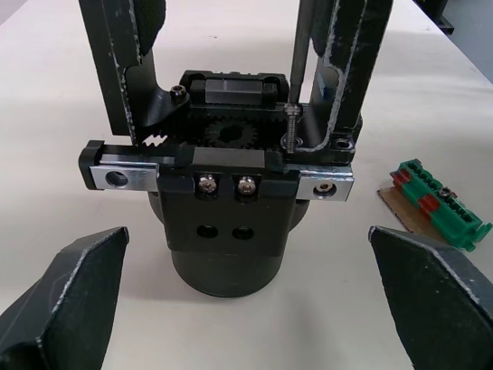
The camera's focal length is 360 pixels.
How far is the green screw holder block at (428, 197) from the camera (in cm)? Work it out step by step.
Actual span ≈ 4.7 cm
Edges: (397, 170), (479, 241)
Span in the image = √((479 - 397)² + (241 - 170)²) = 108 px
Depth = focal length × actual span / span in the image = 360 × 4.7 / 108 = 15.7 cm
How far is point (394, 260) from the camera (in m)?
0.09
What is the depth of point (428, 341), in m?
0.07
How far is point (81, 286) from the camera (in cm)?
7.0
